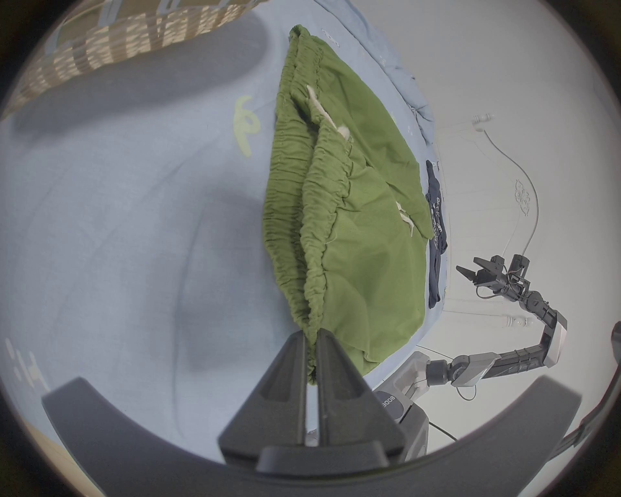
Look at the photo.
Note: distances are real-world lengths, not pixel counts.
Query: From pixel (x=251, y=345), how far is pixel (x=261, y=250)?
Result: 2.7 inches.
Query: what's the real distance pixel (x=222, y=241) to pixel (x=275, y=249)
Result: 1.4 inches.
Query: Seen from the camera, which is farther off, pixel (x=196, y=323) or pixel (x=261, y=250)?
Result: Pixel (x=261, y=250).
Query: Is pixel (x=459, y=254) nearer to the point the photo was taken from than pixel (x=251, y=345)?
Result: Nope.
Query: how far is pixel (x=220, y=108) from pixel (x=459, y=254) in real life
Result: 46.8 inches.
